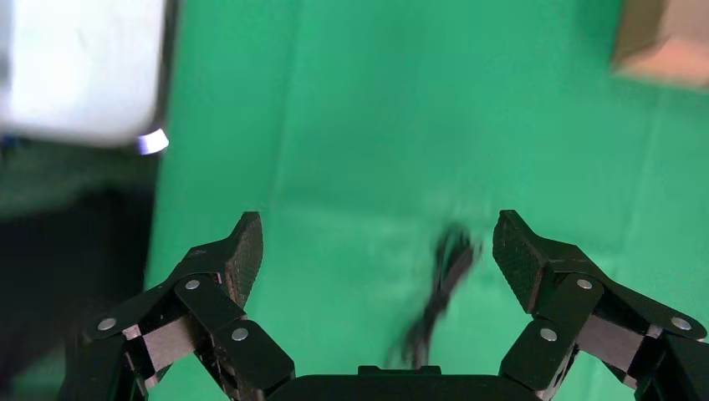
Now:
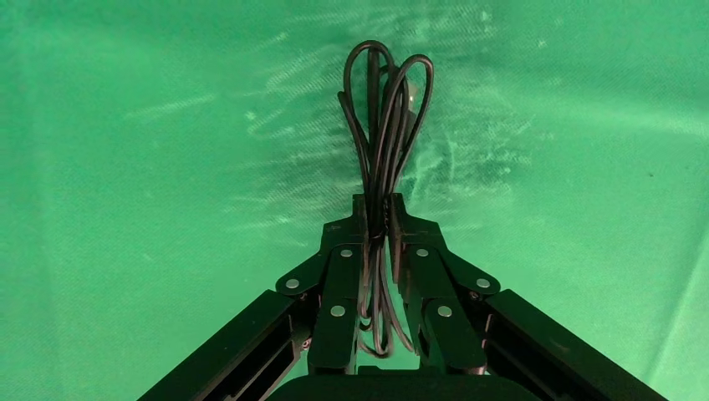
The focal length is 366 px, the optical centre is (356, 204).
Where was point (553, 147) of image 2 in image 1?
hidden
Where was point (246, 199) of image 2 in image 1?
[367, 296]
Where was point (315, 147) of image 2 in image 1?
[405, 272]
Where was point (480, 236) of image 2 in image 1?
[487, 323]
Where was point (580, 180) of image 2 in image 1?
hidden
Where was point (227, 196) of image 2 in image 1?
[358, 294]
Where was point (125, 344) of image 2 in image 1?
hidden
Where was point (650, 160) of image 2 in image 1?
hidden
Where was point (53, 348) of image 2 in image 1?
hidden
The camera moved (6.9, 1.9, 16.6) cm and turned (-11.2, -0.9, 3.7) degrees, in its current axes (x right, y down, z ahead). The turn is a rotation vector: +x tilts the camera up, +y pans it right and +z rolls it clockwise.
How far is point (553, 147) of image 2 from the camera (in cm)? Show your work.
Match in image 1: hidden, so can't triangulate
Depth ≈ 17.3 cm
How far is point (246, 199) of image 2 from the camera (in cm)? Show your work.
Match in image 1: (367, 296)
Lens distortion: small
Corrected for the turn = (367, 296) rotated by (11.2, 0.9, -3.7) degrees = (376, 222)
Parallax in x = 376 - 246 = 130 px
Pixels from centre = 376 - 356 = 20 px
Depth = (focal length · move right - pixels from centre · move ahead) / parallax = (366 · 6.9 - 20 · 16.6) / 130 = (2525.4 - 332) / 130 = 2193.4 / 130 = 16.9 cm
